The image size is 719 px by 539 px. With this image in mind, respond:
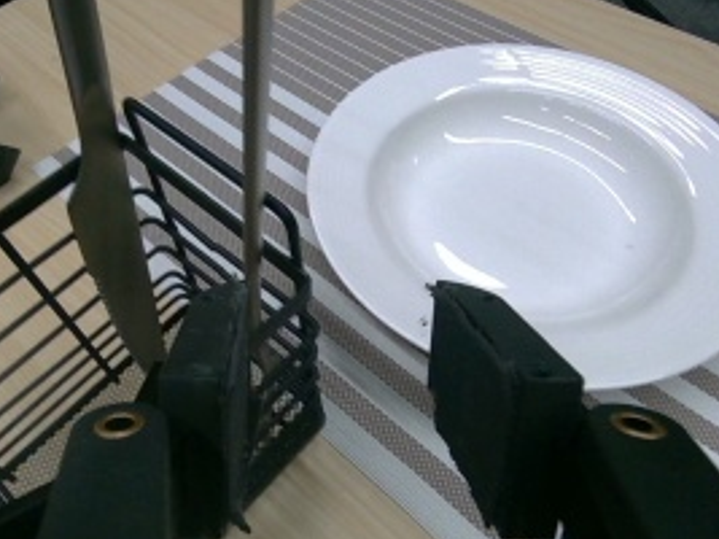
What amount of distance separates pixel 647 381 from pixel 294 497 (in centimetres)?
14.3

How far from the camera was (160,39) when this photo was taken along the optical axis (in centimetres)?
40.4

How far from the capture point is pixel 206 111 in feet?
1.187

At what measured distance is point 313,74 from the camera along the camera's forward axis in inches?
15.18

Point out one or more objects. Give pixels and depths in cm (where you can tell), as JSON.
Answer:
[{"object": "flat knife", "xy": [103, 179], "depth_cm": 16.4}, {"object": "thin metal utensil handle", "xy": [257, 128]}]

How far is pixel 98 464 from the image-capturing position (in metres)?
0.058

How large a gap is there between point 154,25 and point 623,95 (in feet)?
1.019

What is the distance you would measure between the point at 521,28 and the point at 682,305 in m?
0.242

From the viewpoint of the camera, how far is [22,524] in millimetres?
60

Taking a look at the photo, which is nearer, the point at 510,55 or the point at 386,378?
the point at 386,378

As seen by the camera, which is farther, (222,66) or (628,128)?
(222,66)

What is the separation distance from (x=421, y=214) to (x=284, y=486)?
0.500 feet

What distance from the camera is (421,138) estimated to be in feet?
1.085

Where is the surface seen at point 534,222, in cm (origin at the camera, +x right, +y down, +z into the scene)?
(8.7, -2.4, 31.0)

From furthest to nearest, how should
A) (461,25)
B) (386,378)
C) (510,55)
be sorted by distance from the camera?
(461,25) → (510,55) → (386,378)

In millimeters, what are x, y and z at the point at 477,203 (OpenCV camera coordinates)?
(60, -34, 317)

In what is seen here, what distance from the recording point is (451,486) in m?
0.241

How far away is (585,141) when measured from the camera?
332 millimetres
